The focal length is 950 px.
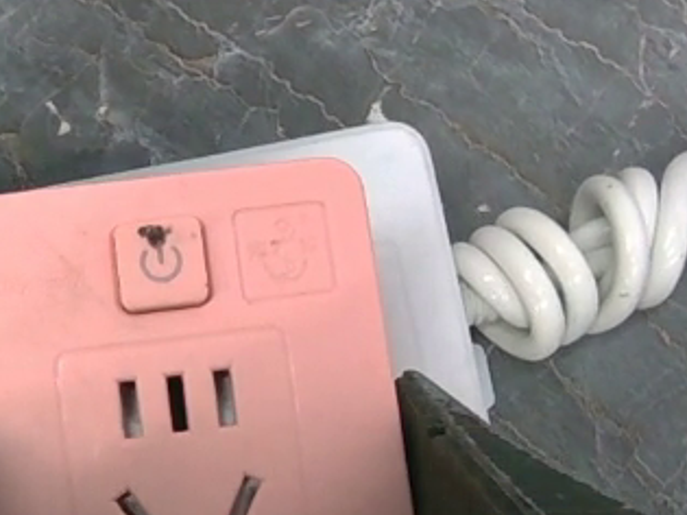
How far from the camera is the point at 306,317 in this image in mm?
128

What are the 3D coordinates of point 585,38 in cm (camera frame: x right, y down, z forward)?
(5.7, -5.3, 24.0)

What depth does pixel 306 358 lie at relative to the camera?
12.7cm

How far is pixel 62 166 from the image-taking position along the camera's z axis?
217 millimetres

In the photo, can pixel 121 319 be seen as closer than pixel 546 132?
Yes

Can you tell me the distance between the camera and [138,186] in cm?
12.7

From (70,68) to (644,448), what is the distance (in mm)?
161

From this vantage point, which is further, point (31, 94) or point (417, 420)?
point (31, 94)

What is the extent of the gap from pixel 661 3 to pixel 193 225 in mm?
162

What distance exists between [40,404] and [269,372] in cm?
3.1

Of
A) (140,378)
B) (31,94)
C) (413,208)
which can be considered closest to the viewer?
(140,378)

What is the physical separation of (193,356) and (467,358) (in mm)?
77

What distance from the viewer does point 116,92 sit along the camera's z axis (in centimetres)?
22.1

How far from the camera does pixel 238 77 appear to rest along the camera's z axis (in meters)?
0.226

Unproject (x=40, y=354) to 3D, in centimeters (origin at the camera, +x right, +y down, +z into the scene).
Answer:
(-4.0, 1.3, 12.0)

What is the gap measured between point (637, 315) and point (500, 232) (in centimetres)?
4.6

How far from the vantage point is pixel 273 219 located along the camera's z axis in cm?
13.0

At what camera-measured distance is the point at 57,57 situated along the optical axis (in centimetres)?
21.9

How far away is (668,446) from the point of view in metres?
0.231

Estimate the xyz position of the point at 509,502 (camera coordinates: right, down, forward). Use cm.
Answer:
(1.6, 2.4, 9.6)

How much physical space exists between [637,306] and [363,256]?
113 mm

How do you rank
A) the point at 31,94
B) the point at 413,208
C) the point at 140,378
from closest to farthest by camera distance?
the point at 140,378 < the point at 413,208 < the point at 31,94

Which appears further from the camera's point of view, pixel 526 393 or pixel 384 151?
pixel 526 393
